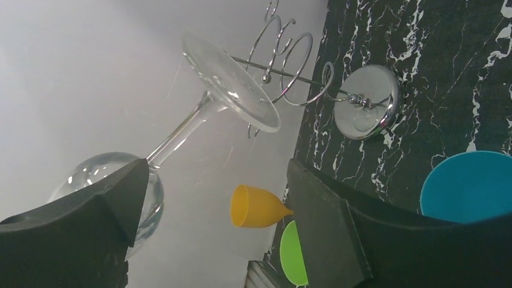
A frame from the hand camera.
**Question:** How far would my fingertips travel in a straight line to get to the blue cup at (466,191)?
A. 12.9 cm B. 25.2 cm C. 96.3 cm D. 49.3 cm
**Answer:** B.

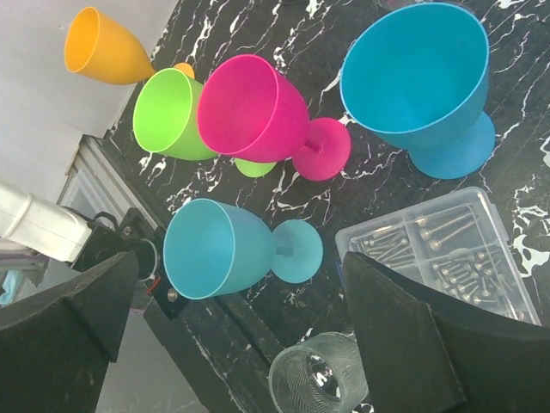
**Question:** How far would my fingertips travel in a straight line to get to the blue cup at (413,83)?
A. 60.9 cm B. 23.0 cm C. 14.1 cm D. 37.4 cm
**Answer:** B.

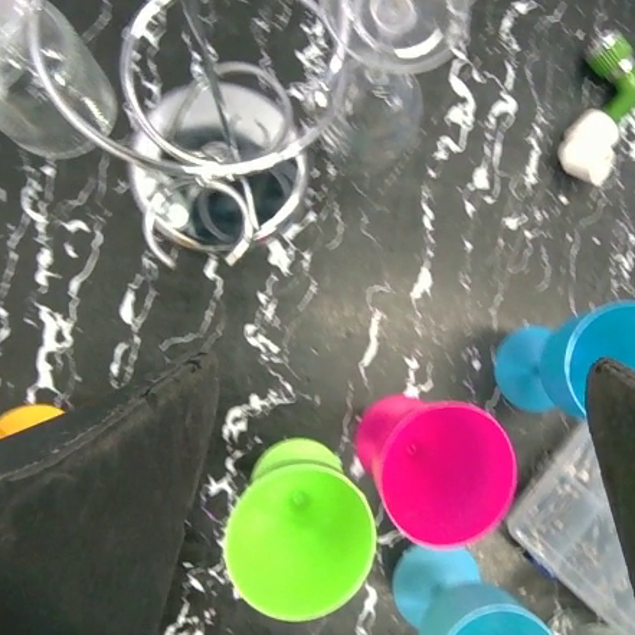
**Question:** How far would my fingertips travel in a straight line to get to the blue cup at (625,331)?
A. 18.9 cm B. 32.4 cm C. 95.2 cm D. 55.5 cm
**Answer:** B.

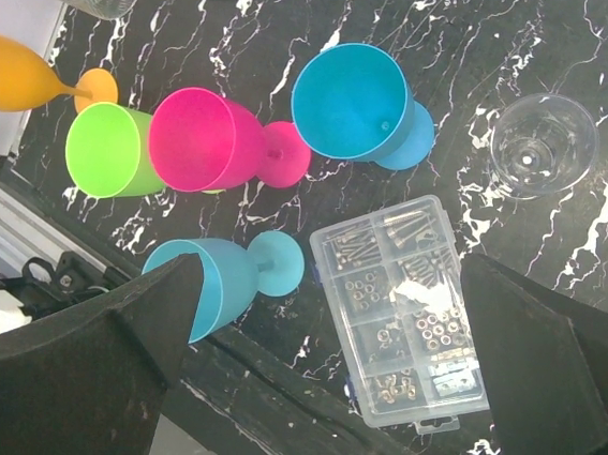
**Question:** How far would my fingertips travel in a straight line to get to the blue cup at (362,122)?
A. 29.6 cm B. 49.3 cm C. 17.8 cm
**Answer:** A.

